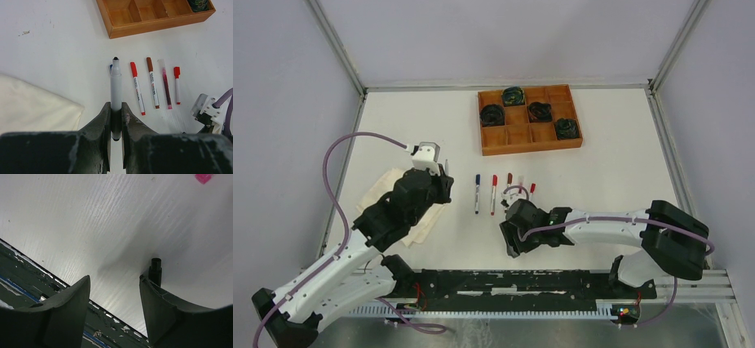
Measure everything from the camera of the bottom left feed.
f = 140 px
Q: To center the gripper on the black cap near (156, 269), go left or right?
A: right
